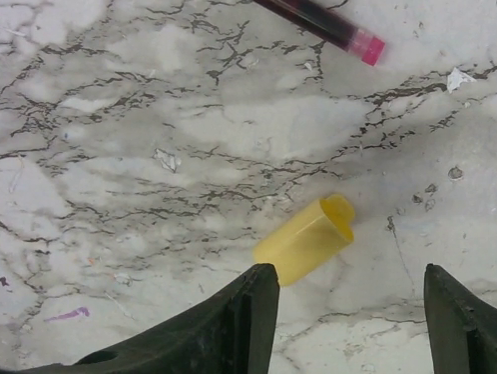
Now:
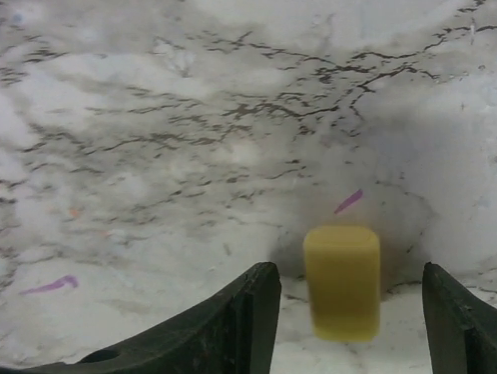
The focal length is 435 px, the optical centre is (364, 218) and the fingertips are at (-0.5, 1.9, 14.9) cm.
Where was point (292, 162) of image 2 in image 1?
[247, 228]
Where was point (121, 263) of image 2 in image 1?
[122, 298]
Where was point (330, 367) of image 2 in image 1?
out of view
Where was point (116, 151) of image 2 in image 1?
[125, 219]
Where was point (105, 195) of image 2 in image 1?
[115, 249]
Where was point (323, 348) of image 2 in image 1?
[274, 364]
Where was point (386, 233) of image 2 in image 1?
[314, 278]
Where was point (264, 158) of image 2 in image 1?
[228, 225]
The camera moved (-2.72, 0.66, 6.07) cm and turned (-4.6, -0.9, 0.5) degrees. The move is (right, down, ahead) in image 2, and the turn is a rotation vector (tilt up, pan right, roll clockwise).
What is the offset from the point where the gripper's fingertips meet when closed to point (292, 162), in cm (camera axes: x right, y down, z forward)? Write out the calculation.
In image 1: (247, 228)
Lens distortion: small
With the camera's turn undone = (247, 228) rotated by (4.6, 0.9, -0.5) degrees = (254, 194)
Parallax in x = 254 - 292 = -38 px
Pixels from centre = 254 - 364 = -110 px
Depth = (focal length · move right - pixels from centre · move ahead) / parallax = (435 · (-2.72) - (-110) · 6.07) / (-38) = (-1183.2 - (-667.7)) / (-38) = -515.5 / (-38) = 13.6 cm
Right of the camera = (x - centre x) · depth / focal length = (292 - 364) · 13.6 / 435 = -2.3 cm
Down from the camera = (y - centre y) · depth / focal length = (162 - 218) · 13.6 / 435 = -1.8 cm
Offset = (right, down, depth) - fingertips = (-2.3, -1.8, 13.6) - (-0.5, 1.9, 14.9) = (-1.8, -3.7, -1.3) cm
Between the fingers? no
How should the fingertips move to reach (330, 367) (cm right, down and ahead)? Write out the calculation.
In image 1: out of view, so can't triangulate
Depth by eye ≈ 17.9 cm
Right of the camera = (x - centre x) · depth / focal length = (330 - 364) · 17.9 / 435 = -1.4 cm
Down from the camera = (y - centre y) · depth / focal length = (367 - 218) · 17.9 / 435 = 6.1 cm
Offset = (right, down, depth) - fingertips = (-1.4, 6.1, 17.9) - (-0.5, 1.9, 14.9) = (-0.9, 4.2, 3.0) cm
Between the fingers? no
